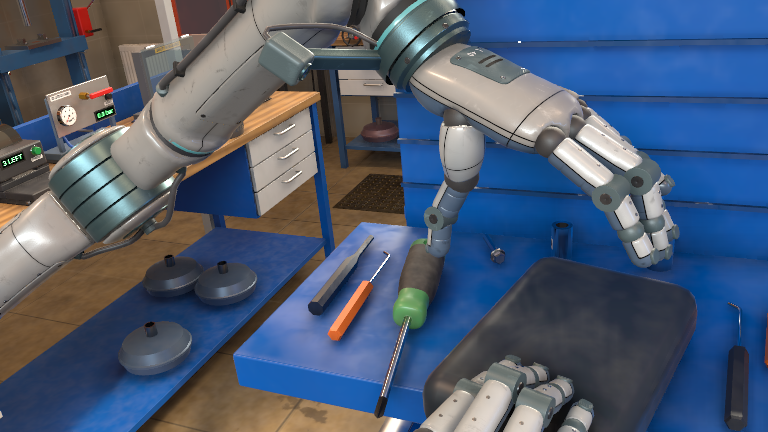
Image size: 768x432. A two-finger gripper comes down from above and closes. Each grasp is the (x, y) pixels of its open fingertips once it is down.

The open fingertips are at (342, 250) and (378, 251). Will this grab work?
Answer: No

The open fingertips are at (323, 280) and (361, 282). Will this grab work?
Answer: Yes

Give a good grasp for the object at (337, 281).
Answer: [[331, 272], [364, 276]]

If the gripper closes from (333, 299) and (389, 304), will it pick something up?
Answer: No

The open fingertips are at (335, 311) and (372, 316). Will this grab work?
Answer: Yes

